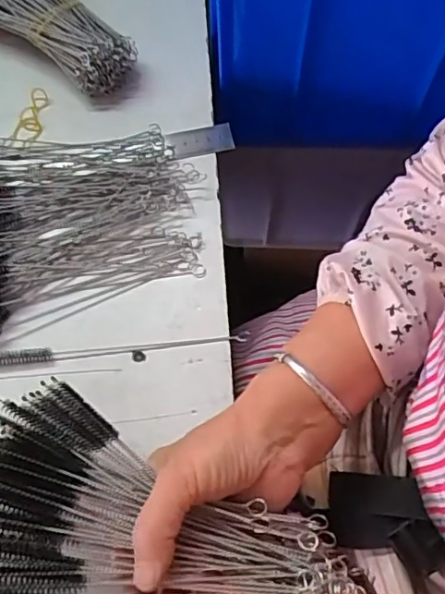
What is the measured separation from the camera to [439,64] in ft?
1.52

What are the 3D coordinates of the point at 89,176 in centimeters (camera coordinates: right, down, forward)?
(-10.7, -9.6, 45.1)

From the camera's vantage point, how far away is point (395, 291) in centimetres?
32.5

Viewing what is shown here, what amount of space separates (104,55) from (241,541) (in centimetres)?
38.3

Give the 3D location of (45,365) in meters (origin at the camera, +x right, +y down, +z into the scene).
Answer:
(-0.127, 0.049, 0.406)

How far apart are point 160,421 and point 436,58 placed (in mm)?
357

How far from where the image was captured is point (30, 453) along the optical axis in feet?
1.02

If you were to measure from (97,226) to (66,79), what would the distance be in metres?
0.14

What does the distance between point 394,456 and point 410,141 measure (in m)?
0.32

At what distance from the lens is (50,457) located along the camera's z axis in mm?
314

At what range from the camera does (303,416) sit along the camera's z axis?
0.32 meters

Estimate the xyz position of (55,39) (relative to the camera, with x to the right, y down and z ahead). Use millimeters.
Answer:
(-141, -217, 474)

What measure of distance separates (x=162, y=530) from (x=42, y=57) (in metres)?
0.41

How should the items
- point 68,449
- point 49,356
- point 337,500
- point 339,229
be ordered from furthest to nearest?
point 339,229 > point 49,356 > point 337,500 > point 68,449

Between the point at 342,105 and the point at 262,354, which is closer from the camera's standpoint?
the point at 262,354

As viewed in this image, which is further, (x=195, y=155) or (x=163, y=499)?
(x=195, y=155)

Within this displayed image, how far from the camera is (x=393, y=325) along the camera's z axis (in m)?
0.32

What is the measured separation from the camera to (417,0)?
42.0cm

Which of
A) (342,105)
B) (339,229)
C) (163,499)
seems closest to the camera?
(163,499)

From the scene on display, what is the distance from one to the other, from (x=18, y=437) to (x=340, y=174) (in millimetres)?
447

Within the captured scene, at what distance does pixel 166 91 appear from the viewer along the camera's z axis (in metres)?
0.50

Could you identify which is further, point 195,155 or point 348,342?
point 195,155

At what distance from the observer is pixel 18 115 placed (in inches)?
19.16
